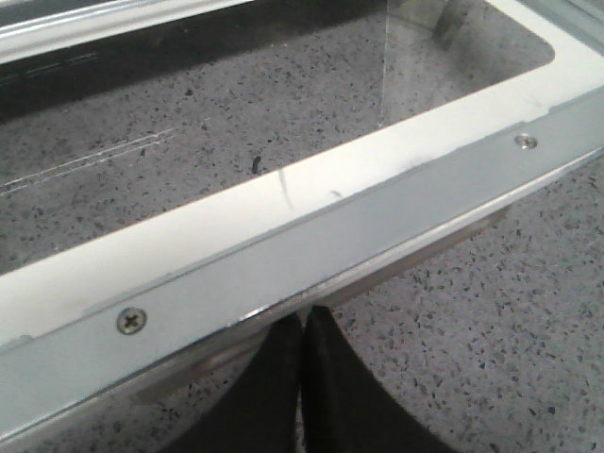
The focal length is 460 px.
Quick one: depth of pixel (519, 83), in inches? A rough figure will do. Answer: Approximately 6 inches.
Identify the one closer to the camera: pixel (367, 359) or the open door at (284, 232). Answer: Looks like the open door at (284, 232).
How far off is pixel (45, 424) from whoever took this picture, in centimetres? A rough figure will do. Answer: The camera is 8 centimetres from pixel (45, 424).
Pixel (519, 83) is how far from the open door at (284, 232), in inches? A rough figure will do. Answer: Best guess: 4 inches.
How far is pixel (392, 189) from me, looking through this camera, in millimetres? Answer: Depth: 111 millimetres.
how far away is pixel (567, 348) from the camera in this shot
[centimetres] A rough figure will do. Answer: It's 18 centimetres away.
